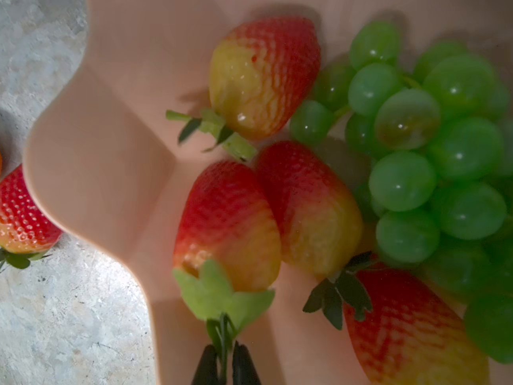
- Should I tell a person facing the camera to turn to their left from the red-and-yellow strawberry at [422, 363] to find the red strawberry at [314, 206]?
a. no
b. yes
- a.
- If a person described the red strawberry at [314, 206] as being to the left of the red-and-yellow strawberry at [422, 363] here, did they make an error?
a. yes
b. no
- b.
